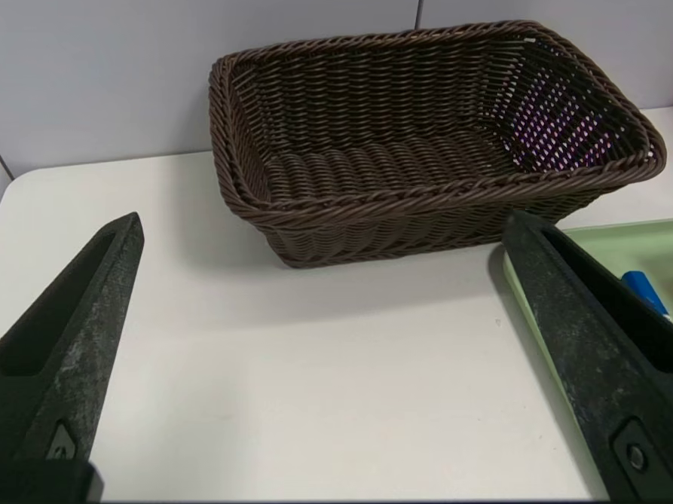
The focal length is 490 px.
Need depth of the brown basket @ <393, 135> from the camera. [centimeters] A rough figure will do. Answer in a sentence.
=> The distance from the camera to the brown basket @ <393, 135> is 47 cm.
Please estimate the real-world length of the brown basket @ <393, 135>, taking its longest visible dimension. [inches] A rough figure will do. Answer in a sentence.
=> Lengthwise, the brown basket @ <393, 135> comes in at around 12 in.
